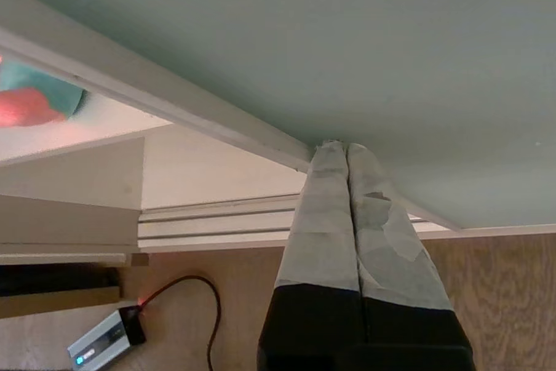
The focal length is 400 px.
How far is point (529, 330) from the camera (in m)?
0.71
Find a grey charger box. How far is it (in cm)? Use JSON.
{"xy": [117, 335], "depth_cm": 102.1}
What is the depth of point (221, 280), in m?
0.98
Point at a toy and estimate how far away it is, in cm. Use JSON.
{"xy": [32, 99], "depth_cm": 36.8}
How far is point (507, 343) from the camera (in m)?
0.72
